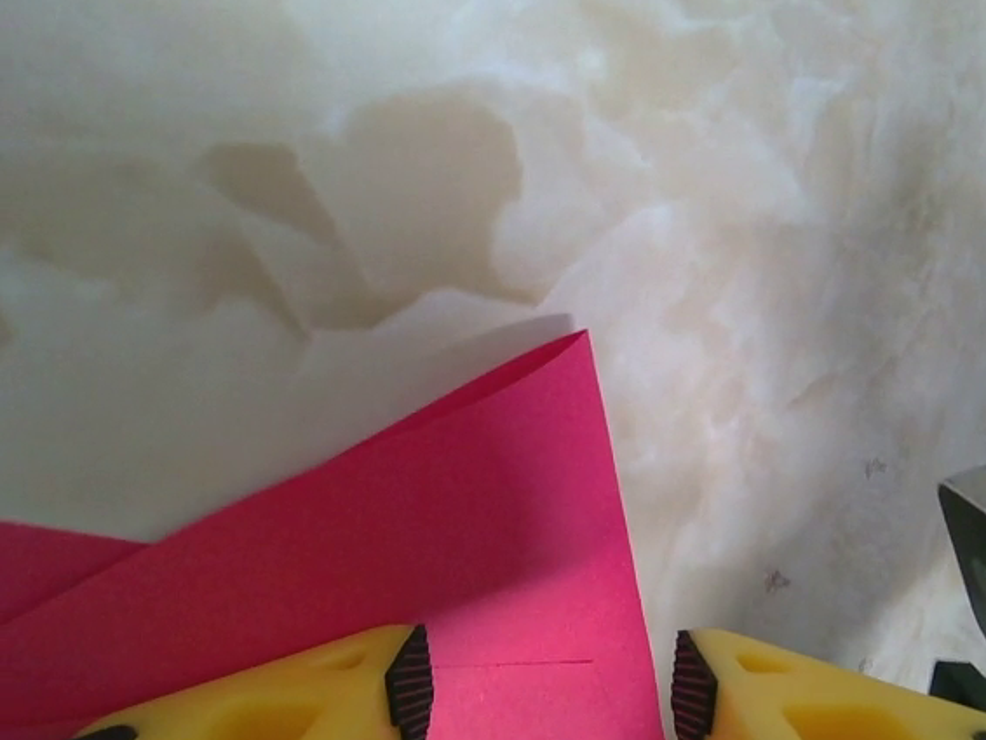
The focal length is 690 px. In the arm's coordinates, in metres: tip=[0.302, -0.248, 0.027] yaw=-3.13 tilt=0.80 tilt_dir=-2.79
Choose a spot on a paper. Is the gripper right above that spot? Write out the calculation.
Paper: at (471, 521)
Spot straight below the gripper: (493, 625)
Gap right in the picture ≈ -0.004 m
Gap up in the picture ≈ 0.018 m
Picture right, in the arm's axes = (cos(yaw), sin(yaw)) = (cos(-3.13), sin(-3.13)) = (-1.000, -0.012)
Picture up, in the arm's axes = (-sin(yaw), cos(yaw)) = (0.012, -1.000)
Move = gap right × picture right + gap up × picture up = -0.004 × (-1.000, -0.012) + 0.018 × (0.012, -1.000) = (0.004, -0.018) m
Goal = tip + move = (0.302, -0.248) + (0.004, -0.018) = (0.306, -0.266) m
Distance to move = √(0.004² + (-0.018)²) = 0.018 m
Lined up (within 0.02 m)? 0.018 < 0.02, so yes
